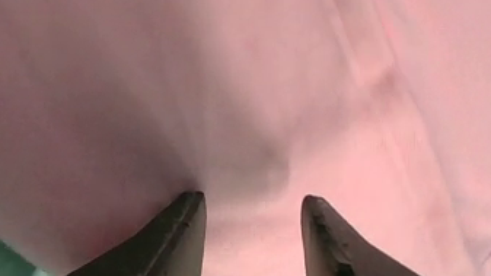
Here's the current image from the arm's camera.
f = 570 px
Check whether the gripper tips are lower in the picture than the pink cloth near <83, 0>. Yes
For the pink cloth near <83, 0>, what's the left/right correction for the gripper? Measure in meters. Left: 0.033 meters
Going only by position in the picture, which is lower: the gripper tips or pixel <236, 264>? Pixel <236, 264>
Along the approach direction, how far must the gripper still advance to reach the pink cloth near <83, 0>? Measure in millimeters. 13 millimeters
